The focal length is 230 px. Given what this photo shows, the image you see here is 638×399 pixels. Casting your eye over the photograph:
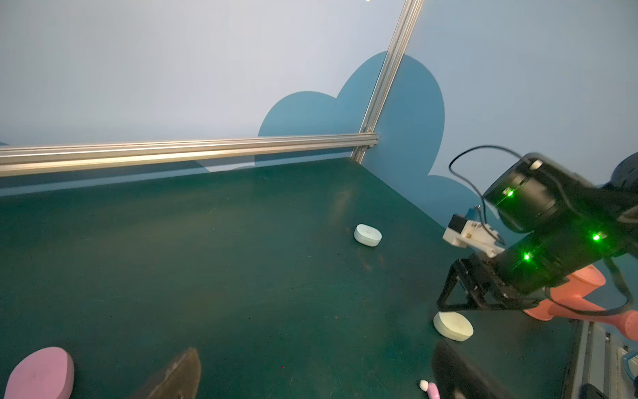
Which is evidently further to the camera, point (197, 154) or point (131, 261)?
point (197, 154)

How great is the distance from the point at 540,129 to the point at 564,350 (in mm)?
408

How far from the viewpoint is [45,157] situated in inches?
13.25

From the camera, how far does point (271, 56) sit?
1.666 ft

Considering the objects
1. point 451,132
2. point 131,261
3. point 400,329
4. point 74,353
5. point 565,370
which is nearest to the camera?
point 74,353

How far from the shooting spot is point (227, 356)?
27.0 cm

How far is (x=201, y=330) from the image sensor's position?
0.928 ft

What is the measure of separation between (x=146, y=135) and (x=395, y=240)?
560 mm

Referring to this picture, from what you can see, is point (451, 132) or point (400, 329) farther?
point (451, 132)

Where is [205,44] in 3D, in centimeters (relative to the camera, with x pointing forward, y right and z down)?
(43.2, -20.5, -25.7)

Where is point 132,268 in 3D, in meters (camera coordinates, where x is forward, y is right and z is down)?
(0.317, -0.268, 0.093)

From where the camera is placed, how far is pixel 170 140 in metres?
0.477

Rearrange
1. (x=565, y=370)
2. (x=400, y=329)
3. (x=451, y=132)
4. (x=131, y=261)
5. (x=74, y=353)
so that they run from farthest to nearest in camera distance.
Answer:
1. (x=451, y=132)
2. (x=565, y=370)
3. (x=400, y=329)
4. (x=131, y=261)
5. (x=74, y=353)

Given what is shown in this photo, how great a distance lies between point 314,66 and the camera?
0.578 meters

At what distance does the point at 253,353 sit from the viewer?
28.0 centimetres

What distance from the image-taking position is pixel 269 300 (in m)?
0.340

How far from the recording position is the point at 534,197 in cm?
26.2

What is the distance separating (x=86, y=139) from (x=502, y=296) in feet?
2.217

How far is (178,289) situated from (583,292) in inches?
26.29

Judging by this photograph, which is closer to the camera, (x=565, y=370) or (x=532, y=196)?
(x=532, y=196)

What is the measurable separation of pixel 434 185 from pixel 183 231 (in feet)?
2.096

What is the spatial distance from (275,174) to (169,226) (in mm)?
281

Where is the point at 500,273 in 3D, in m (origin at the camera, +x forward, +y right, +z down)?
(0.310, 0.241, 0.094)
